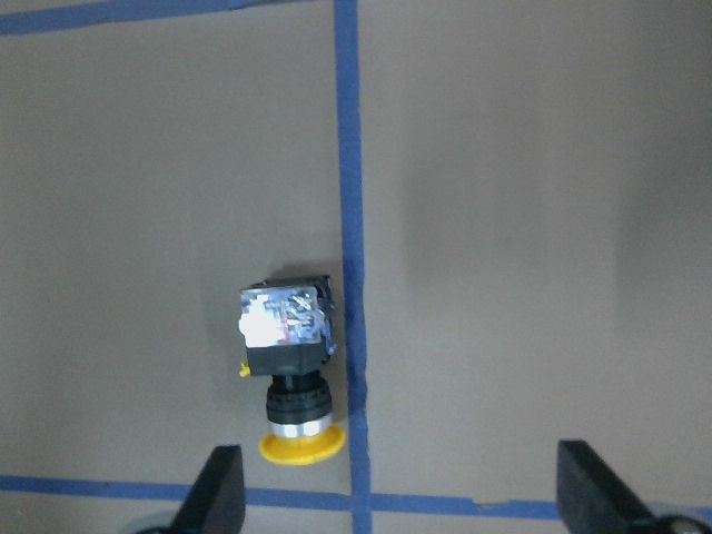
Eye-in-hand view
Q: Give the depth of the point at column 669, row 503 relative to the camera.
A: 23.1 centimetres.
Q: Tell me the distance between the camera and the point at column 696, row 340.
A: 21.6 centimetres.
Q: For the point at column 221, row 515 and the point at column 255, row 223, whose distance to the camera is larger?
A: The point at column 255, row 223.
Q: Can you tell how far the point at column 362, row 256 is from the camera?
A: 23.1 centimetres.
